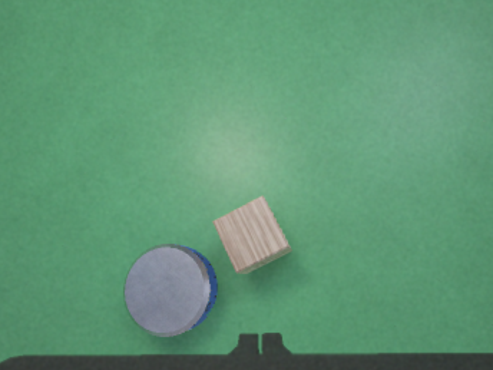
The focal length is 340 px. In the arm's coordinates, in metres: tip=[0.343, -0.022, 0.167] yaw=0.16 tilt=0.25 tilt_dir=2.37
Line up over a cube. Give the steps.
Cube: at (251, 235)
Spot straight below the gripper: (291, 301)
Gap right in the picture ≈ -0.030 m
Gap up in the picture ≈ 0.059 m
Picture right, in the arm's axes = (cos(yaw), sin(yaw)) = (cos(0.16), sin(0.16)) = (0.987, 0.159)
Picture up, in the arm's axes = (-sin(yaw), cos(yaw)) = (-0.159, 0.987)
Move = gap right · picture right + gap up · picture up = -0.030 · (0.987, 0.159) + 0.059 · (-0.159, 0.987) = (-0.039, 0.053) m
Target = tip + move = (0.343, -0.022) + (-0.039, 0.053) = (0.304, 0.031) m
Length of the move = √((-0.039)² + 0.053²) = 0.066 m
Already lined up (within 0.02 m)? 0.066 ≥ 0.02, so no
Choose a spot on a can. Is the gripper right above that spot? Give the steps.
Can: at (169, 290)
Spot straight below the gripper: (291, 301)
Gap right in the picture ≈ -0.109 m
Gap up in the picture ≈ 0.013 m
Picture right, in the arm's axes = (cos(yaw), sin(yaw)) = (cos(0.16), sin(0.16)) = (0.987, 0.159)
Picture up, in the arm's axes = (-sin(yaw), cos(yaw)) = (-0.159, 0.987)
Move = gap right · picture right + gap up · picture up = -0.109 · (0.987, 0.159) + 0.013 · (-0.159, 0.987) = (-0.110, -0.005) m
Target = tip + move = (0.343, -0.022) + (-0.110, -0.005) = (0.233, -0.027) m
Length of the move = √((-0.110)² + (-0.005)²) = 0.110 m
Lined up (within 0.02 m)? 0.110 ≥ 0.02, so no
